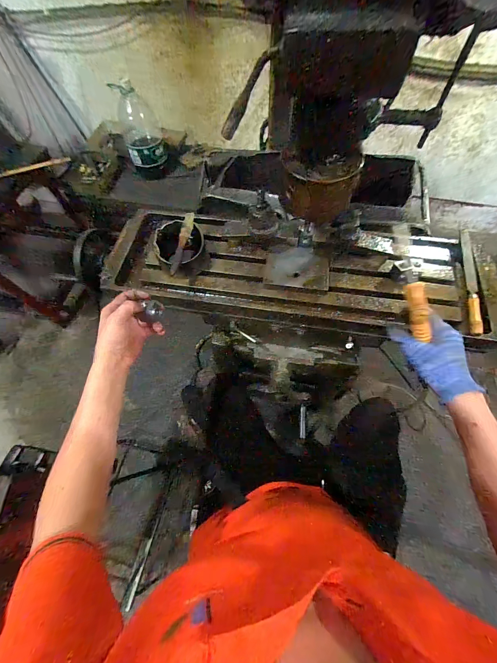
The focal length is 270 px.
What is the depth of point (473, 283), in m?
0.515
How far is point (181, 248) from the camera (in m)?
0.524
